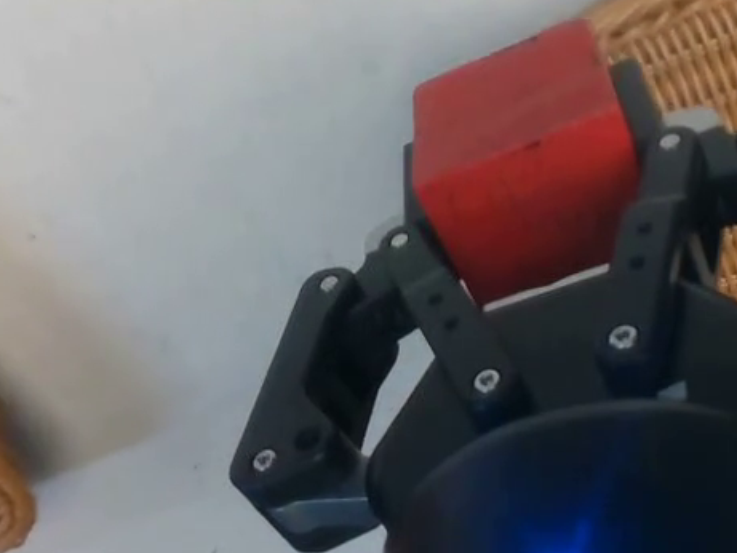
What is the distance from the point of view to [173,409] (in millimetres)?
528

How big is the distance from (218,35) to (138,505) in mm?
294

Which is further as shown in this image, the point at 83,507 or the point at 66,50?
the point at 83,507

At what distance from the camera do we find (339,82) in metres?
0.418

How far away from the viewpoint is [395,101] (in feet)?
1.391

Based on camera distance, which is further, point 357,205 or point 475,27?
point 357,205

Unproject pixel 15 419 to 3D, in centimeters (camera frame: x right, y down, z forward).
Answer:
(-18.6, 7.6, 52.7)

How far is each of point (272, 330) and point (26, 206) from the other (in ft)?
0.426

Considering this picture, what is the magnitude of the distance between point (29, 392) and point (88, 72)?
0.616 feet

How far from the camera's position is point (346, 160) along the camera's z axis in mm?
441

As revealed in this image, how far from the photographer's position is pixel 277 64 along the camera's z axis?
1.351 ft

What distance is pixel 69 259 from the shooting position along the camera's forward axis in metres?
0.467

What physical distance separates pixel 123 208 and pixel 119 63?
71 mm

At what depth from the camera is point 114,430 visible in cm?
53.5

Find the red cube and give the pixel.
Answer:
(525, 160)

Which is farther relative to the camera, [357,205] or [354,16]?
[357,205]

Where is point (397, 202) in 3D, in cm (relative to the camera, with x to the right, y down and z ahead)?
(1.3, -3.5, 45.4)

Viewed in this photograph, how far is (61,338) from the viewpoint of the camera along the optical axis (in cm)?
49.4
